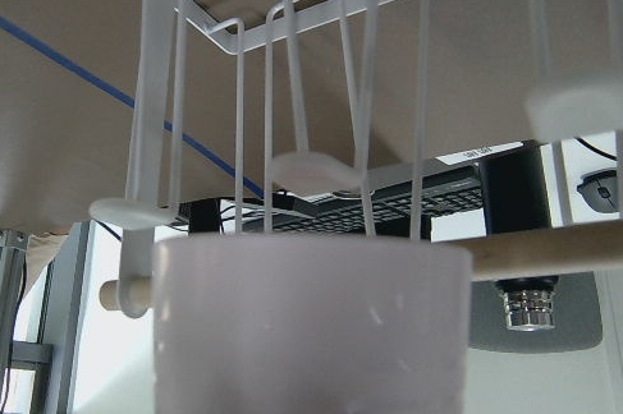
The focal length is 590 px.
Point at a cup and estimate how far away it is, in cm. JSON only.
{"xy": [311, 352], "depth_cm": 10.8}
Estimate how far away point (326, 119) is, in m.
0.465
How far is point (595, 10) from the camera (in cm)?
33.1
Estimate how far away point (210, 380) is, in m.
0.114
